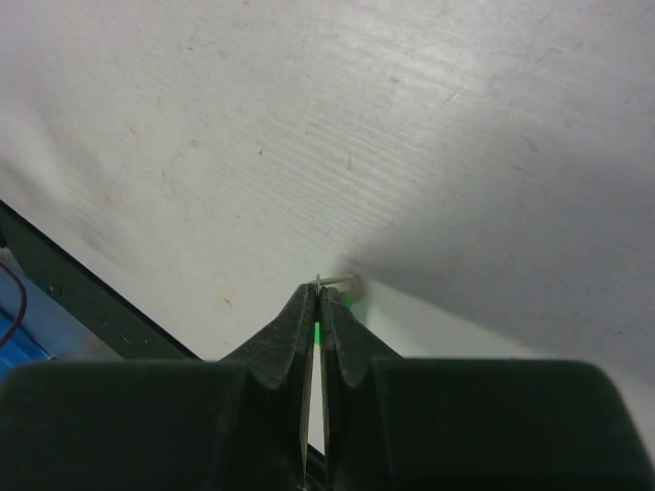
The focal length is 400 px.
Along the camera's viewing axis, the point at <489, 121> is 101 mm out.
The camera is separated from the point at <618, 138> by 88 mm.
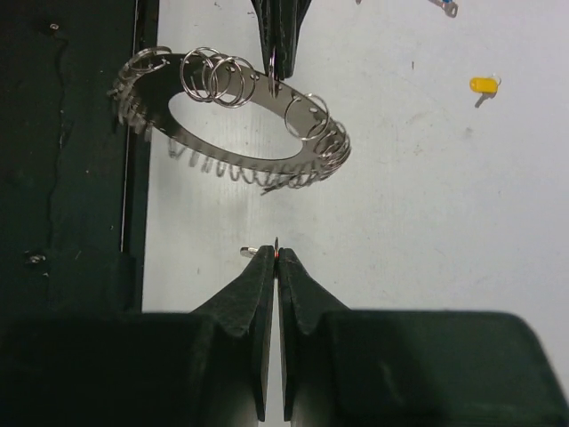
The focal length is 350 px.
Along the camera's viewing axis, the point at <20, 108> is 348 mm out.
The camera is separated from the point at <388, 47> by 486 mm.
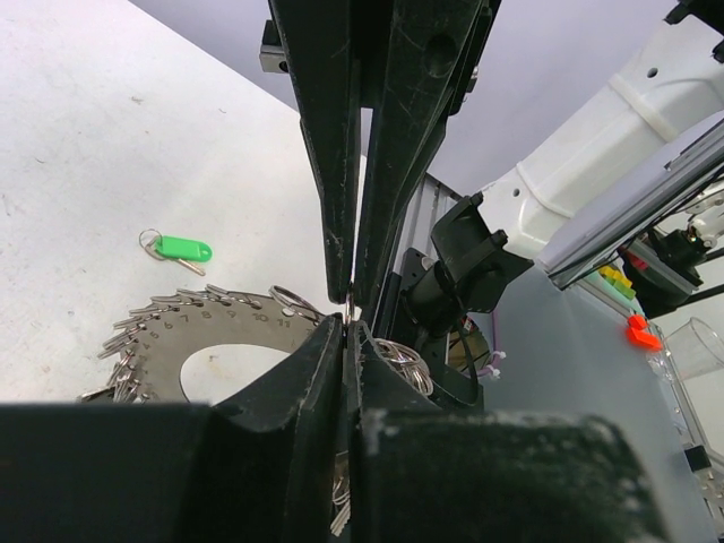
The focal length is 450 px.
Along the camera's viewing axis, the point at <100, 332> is 311 mm out.
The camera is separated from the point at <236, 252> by 423 mm.
